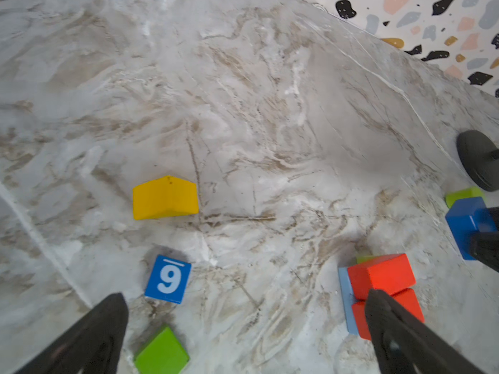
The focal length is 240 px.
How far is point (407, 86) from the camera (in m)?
0.459
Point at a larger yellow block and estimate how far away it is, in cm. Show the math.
Pixel: (165, 197)
Opposite edges: (133, 200), (196, 193)
Span in the image = sqrt((196 - 133)**2 + (200 - 193)**2) = 63 px
Actual span ~ 5.6 cm
Distance = focal length * actual span / span in the image = 240 * 5.6 / 63 = 21.3 cm
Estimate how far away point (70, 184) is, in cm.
20.7
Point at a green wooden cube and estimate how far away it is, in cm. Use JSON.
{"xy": [162, 358], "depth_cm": 18.0}
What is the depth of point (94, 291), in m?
0.190
